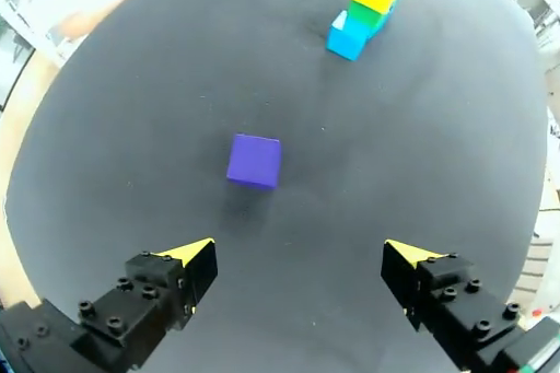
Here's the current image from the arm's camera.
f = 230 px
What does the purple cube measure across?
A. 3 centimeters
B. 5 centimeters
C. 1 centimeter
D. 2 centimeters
A.
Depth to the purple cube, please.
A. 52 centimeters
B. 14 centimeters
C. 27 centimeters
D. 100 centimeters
B.
